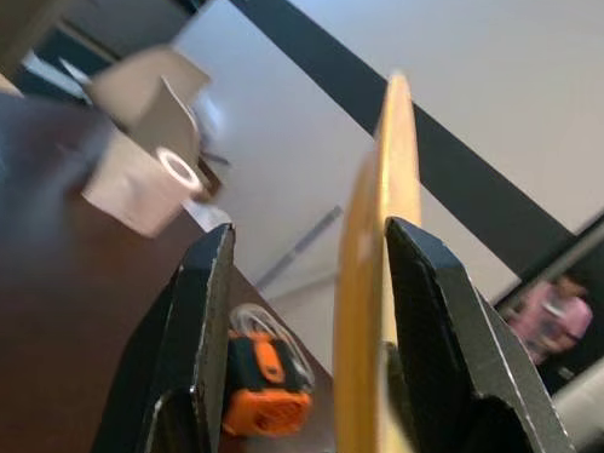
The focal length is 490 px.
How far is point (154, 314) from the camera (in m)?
0.081
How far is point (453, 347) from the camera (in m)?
0.072
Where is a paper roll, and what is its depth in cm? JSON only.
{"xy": [139, 188], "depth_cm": 62.0}
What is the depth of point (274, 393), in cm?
45.6
